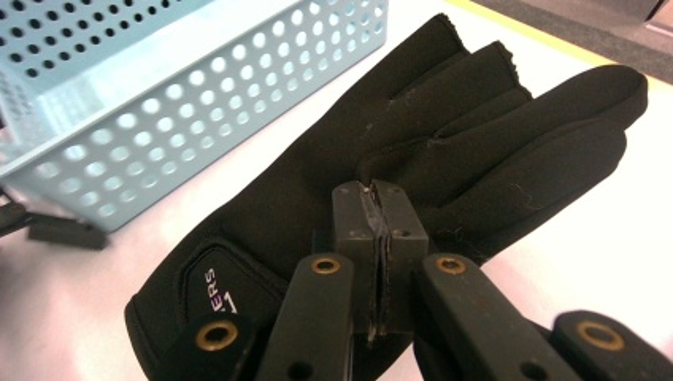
Question: Which is farther away in this picture, the black glove at x=413, y=150 or the surface at x=564, y=161?
Answer: My answer is the black glove at x=413, y=150.

Question: Which is farther away in this picture, the surface at x=302, y=180 or the surface at x=653, y=23?
Answer: My answer is the surface at x=653, y=23.

Question: Which is farther away in this picture, the surface at x=26, y=110 or the surface at x=418, y=200?
Answer: My answer is the surface at x=26, y=110.

Question: Depth reading at the surface at x=327, y=175?
Answer: Approximately 134 millimetres.

Question: How far off is the surface at x=351, y=154 from whoever took this picture?
Answer: I'd estimate 132 millimetres.

